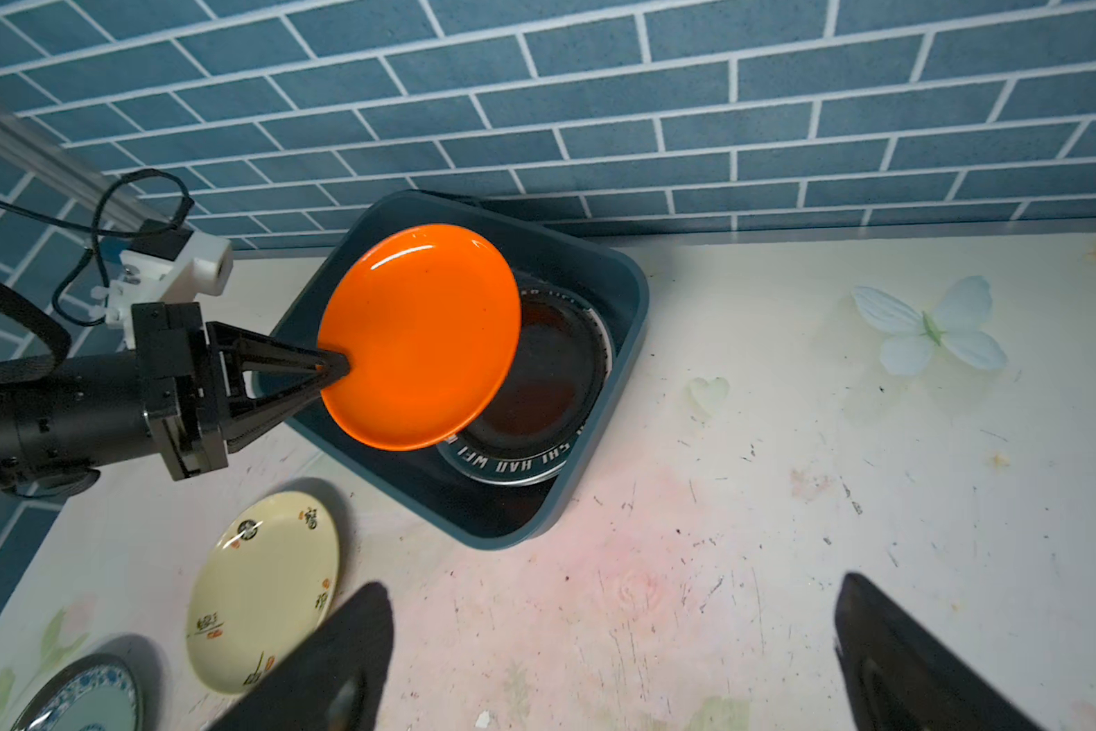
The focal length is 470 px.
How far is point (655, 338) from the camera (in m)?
0.448
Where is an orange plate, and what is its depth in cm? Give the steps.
Location: (421, 319)
Edge pixels: (412, 228), (427, 446)
Apparent span = sqrt((427 - 412)^2 + (446 - 228)^2) = 219 px
True span ≈ 15.1 cm
Depth = focal length * true span / apparent span = 470 * 15.1 / 219 = 32.4 cm
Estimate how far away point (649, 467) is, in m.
0.396
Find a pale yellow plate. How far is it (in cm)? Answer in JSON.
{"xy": [263, 590], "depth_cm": 42.5}
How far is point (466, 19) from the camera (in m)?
0.345
